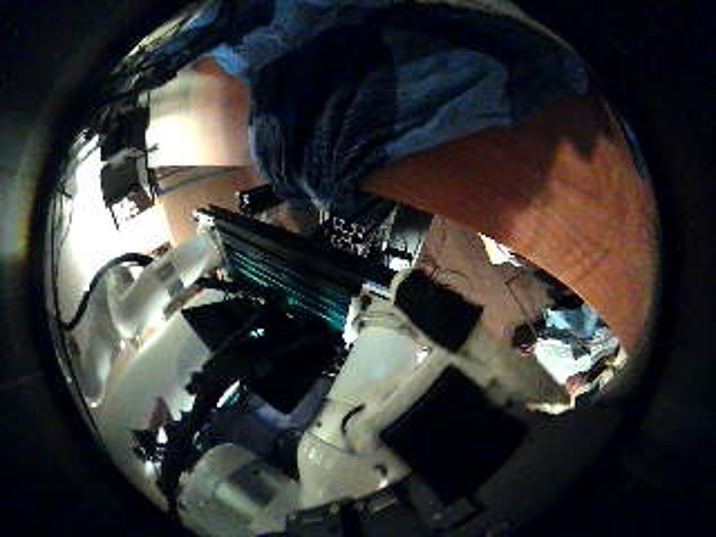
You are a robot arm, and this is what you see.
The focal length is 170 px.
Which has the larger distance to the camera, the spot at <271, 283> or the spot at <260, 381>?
spot at <271, 283>
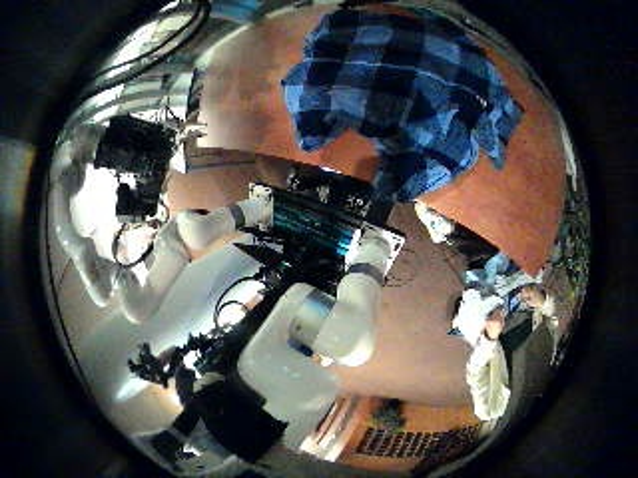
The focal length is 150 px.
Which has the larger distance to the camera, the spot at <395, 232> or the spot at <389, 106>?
spot at <395, 232>
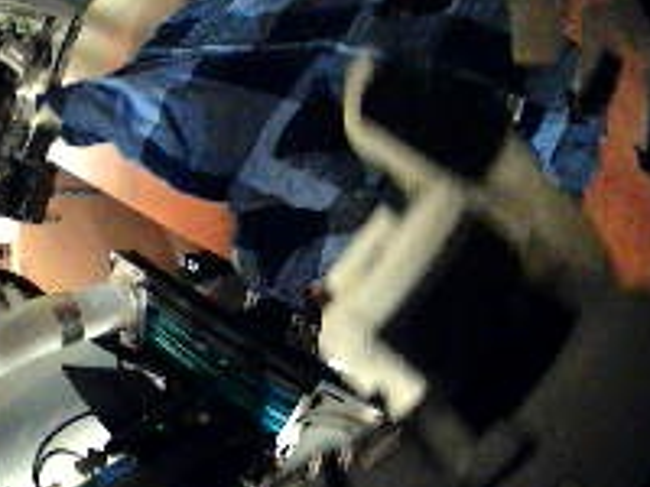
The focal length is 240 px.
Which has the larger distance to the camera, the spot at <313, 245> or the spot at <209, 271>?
spot at <209, 271>
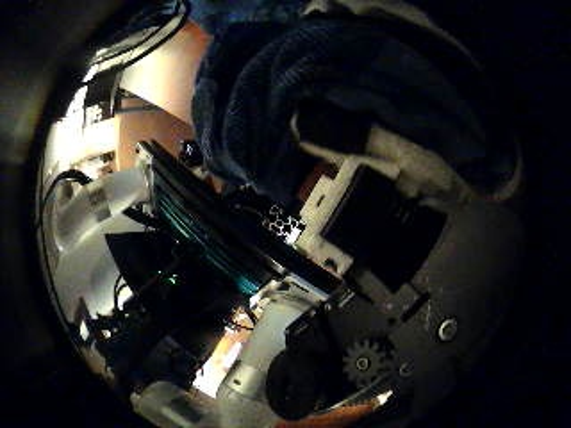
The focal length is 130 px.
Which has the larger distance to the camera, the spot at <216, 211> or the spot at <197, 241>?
spot at <197, 241>
